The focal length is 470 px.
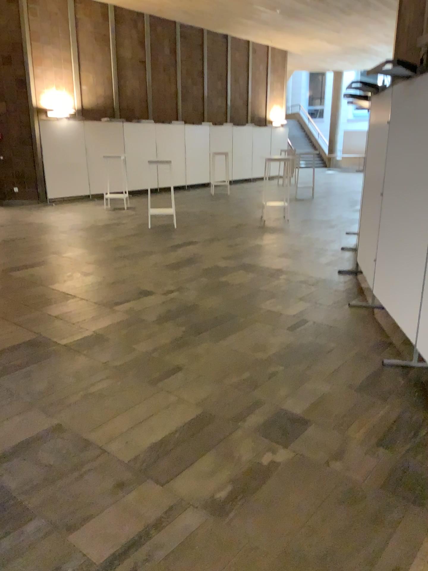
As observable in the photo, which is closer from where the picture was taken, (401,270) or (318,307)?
(401,270)

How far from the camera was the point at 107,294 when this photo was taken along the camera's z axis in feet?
15.5

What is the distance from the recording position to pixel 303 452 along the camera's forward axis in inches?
94.3

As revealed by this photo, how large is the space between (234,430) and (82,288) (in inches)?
112

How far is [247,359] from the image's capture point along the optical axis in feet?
11.1

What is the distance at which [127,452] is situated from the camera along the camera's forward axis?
2381mm

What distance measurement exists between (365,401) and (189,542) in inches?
57.6

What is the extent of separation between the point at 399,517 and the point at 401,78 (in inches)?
120

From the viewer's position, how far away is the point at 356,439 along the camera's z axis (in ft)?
8.17

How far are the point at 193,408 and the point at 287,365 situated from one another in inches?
32.7

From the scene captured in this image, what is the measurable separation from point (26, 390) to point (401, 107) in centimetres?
337

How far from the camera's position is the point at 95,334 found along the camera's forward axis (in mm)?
3783

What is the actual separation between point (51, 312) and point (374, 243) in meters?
2.94

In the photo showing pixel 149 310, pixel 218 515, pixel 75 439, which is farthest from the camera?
pixel 149 310

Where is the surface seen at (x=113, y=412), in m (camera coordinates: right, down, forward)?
(-0.57, 0.77, 2.72)

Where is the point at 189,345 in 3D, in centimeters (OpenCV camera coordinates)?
(-18, 50, 359)

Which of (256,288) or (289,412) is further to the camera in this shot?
(256,288)

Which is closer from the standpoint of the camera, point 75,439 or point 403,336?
point 75,439

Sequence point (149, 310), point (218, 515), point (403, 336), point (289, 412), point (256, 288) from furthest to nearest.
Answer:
1. point (256, 288)
2. point (149, 310)
3. point (403, 336)
4. point (289, 412)
5. point (218, 515)

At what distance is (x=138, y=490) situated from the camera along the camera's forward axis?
2133 mm

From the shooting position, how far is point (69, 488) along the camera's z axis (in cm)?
213

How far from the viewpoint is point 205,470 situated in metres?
2.27

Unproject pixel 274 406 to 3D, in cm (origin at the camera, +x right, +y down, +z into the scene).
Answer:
(36, 75, 282)
